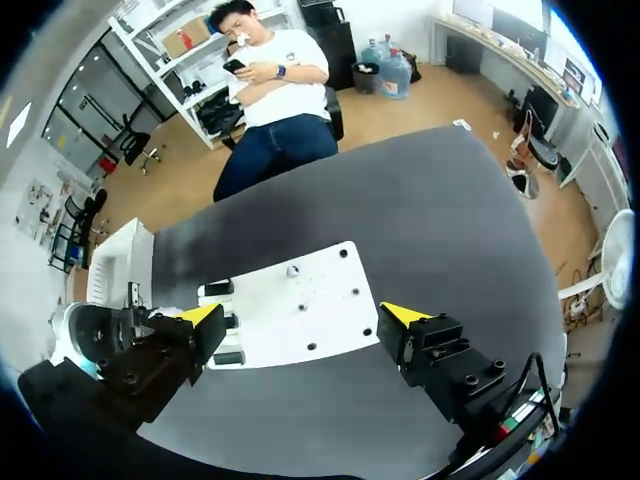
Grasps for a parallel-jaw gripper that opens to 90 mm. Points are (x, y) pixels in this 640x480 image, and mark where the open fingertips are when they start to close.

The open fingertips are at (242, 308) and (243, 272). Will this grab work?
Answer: No

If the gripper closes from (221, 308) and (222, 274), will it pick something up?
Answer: Yes

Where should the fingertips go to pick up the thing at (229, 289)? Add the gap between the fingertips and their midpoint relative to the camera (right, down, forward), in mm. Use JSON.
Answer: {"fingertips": [[222, 279], [224, 302]], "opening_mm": 42, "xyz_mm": [-147, 100, 338]}

